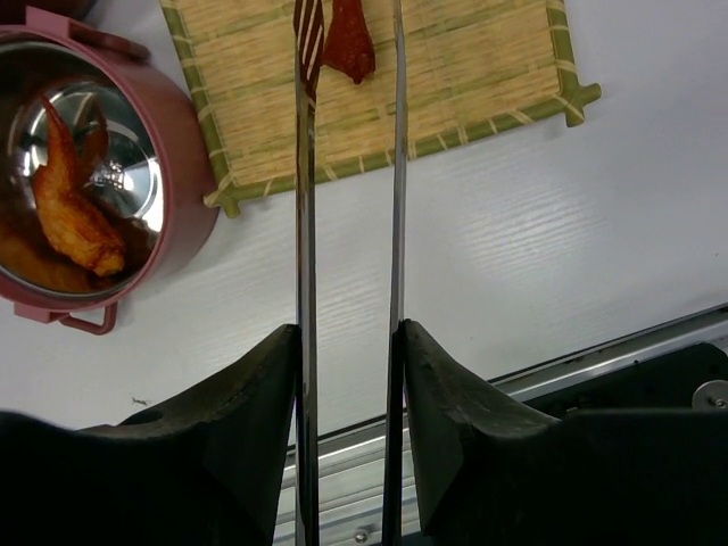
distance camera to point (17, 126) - 26.6 centimetres
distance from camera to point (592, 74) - 24.7 centimetres
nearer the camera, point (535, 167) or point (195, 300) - Point (535, 167)
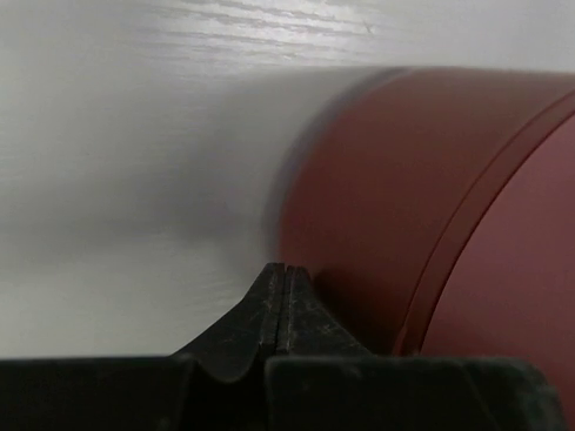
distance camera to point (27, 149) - 14.4 centimetres
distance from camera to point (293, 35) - 16.9 centimetres
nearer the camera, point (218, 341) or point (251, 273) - Point (218, 341)
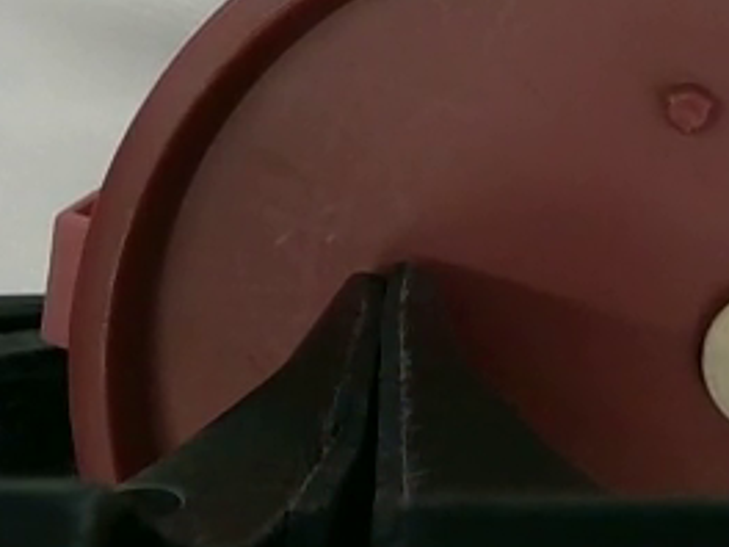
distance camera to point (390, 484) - 8.1 centimetres
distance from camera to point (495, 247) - 14.5 centimetres
